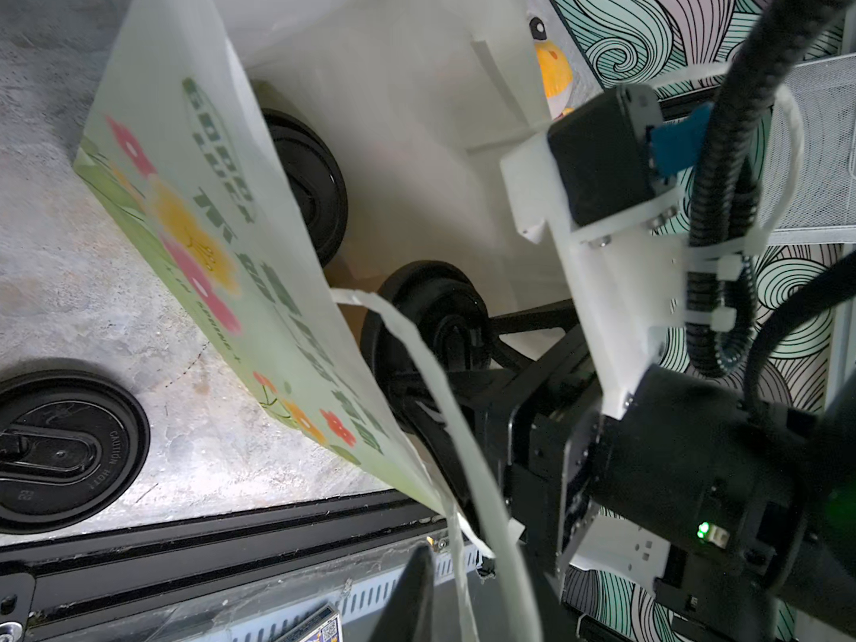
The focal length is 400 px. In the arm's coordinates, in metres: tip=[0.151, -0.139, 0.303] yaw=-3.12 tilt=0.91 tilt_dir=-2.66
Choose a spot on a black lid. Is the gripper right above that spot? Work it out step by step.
Black lid: pixel (45, 448)
Going straight down, the gripper lands at: (154, 381)
Gap right in the picture: about -0.058 m
Gap up in the picture: about -0.024 m
Picture right, in the arm's axes = (cos(yaw), sin(yaw)) = (cos(-3.12), sin(-3.12)) = (-1.000, -0.022)
Picture up, in the arm's axes = (-sin(yaw), cos(yaw)) = (0.022, -1.000)
Move = gap right * picture right + gap up * picture up = -0.058 * (-1.000, -0.022) + (-0.024) * (0.022, -1.000) = (0.057, 0.025) m
Target = tip + move = (0.151, -0.139) + (0.057, 0.025) = (0.208, -0.114) m
Distance to move = sqrt(0.057^2 + 0.025^2) = 0.062 m
Lined up (within 0.02 m)? 0.062 >= 0.02, so no
